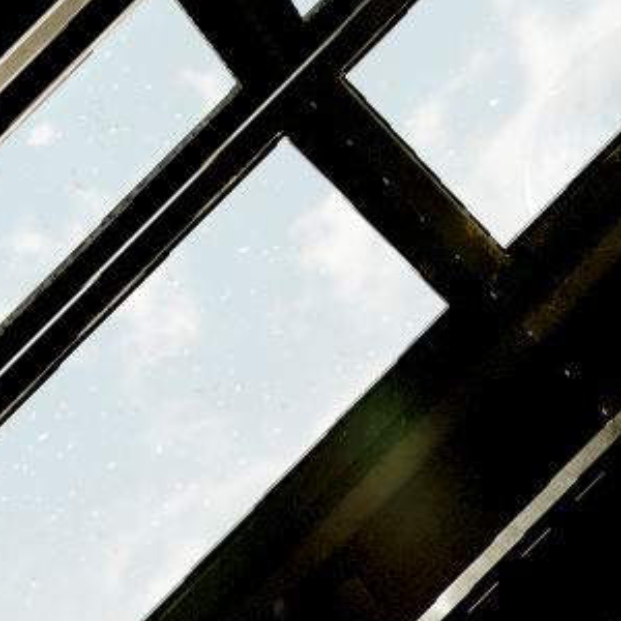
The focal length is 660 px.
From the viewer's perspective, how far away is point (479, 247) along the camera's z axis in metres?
1.63

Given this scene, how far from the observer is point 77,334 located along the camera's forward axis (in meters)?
1.59

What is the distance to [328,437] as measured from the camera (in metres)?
1.65

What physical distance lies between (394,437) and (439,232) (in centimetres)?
53

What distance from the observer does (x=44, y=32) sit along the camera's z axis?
4.09 feet

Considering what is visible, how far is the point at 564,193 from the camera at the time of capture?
1637 millimetres

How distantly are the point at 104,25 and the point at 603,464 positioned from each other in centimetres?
155

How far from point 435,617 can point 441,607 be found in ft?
0.11

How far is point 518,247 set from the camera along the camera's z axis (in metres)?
1.64

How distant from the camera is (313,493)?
65.2 inches

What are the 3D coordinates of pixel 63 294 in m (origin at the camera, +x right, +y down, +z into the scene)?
(-0.55, -0.03, 1.56)

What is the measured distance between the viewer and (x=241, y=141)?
1.58 metres

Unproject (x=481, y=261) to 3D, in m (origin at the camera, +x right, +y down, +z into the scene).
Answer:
(0.43, -0.12, 1.64)

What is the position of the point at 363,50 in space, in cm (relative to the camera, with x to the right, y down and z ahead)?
(13, -61, 158)
